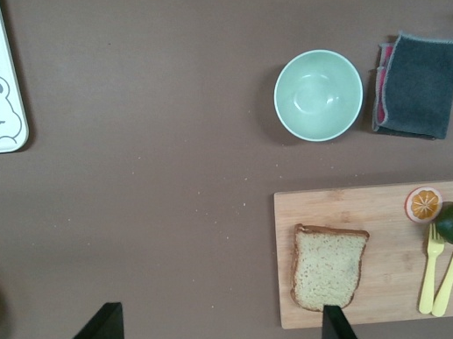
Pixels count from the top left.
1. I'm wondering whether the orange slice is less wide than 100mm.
yes
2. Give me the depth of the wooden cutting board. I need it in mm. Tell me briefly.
Maybe 556mm.
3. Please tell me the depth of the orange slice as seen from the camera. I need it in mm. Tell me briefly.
Looks like 528mm.
